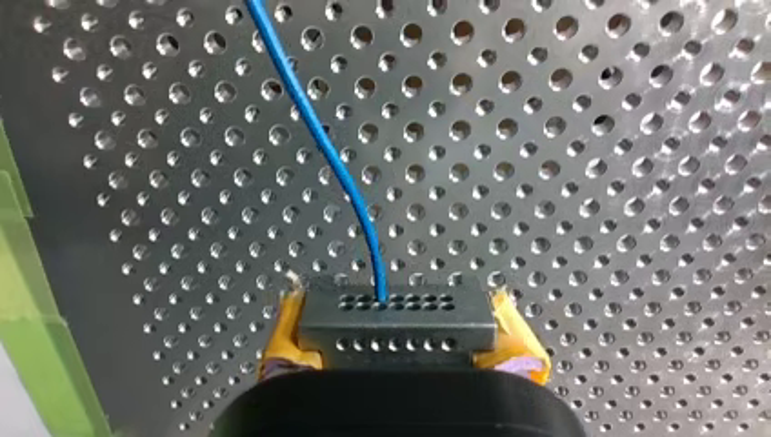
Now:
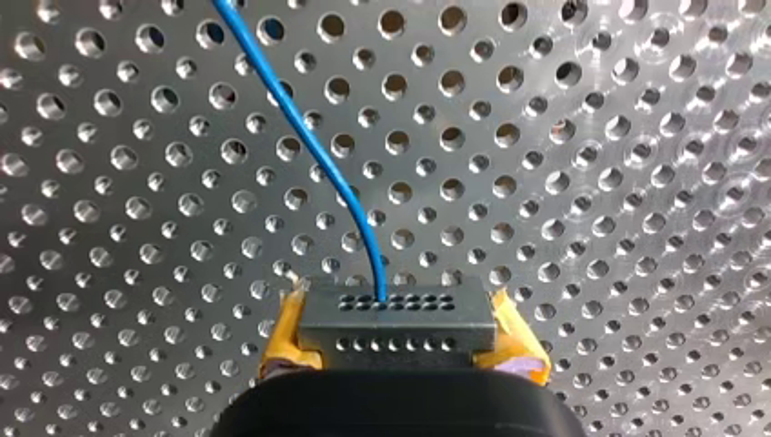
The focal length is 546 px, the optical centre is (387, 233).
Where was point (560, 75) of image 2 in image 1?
[663, 24]
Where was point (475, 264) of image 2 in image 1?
[566, 197]
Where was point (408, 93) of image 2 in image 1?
[523, 37]
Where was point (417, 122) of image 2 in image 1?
[529, 64]
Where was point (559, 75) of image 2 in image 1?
[661, 24]
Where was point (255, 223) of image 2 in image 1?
[376, 152]
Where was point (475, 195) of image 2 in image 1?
[574, 133]
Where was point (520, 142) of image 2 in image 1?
[621, 85]
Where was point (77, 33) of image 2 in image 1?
out of view
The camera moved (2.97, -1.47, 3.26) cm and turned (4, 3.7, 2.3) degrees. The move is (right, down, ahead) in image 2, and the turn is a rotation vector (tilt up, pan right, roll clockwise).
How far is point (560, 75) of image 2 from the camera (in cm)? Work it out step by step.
Same point in image 1: (663, 24)
Lens distortion: small
With the camera's turn undone = (663, 24) rotated by (-4, -3.7, -2.3) degrees = (607, 62)
Disparity in x = 607 - 560 = 47 px
Pixels from centre = 607 - 387 = 220 px
Depth = (focal length * move right - pixels from centre * move ahead) / disparity = (546 * 2.97 - 220 * 3.26) / 47 = (1621.62 - 717.2) / 47 = 904.42 / 47 = 19.2 cm
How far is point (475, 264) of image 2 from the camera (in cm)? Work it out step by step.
Same point in image 1: (566, 197)
Lens distortion: small
With the camera's turn undone = (566, 197) rotated by (-4, -3.7, -2.3) degrees = (527, 229)
Disparity in x = 527 - 475 = 52 px
Pixels from centre = 527 - 387 = 140 px
Depth = (focal length * move right - pixels from centre * move ahead) / disparity = (546 * 2.97 - 140 * 3.26) / 52 = (1621.62 - 456.4) / 52 = 1165.22 / 52 = 22.4 cm
